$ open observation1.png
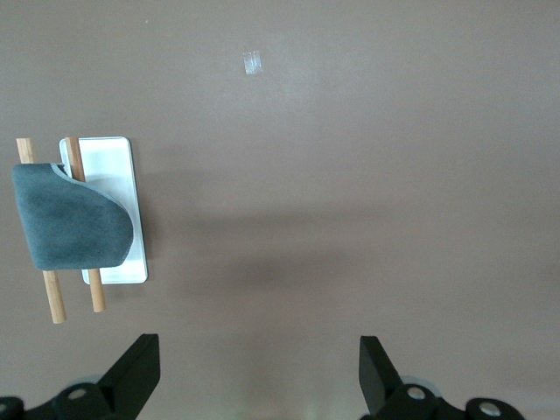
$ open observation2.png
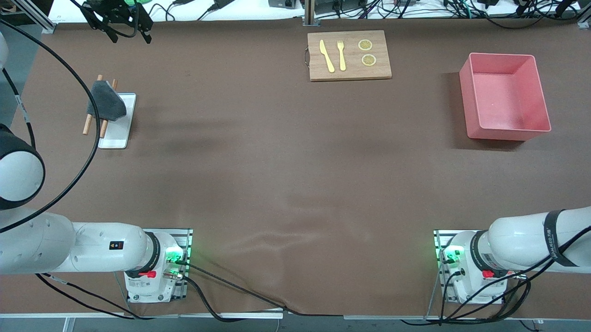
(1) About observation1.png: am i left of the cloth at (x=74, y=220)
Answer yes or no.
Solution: No.
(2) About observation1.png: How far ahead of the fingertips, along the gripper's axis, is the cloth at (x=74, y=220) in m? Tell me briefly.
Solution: About 0.273 metres.
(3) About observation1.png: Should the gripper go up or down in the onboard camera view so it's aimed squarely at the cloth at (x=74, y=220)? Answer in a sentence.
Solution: Shift up.
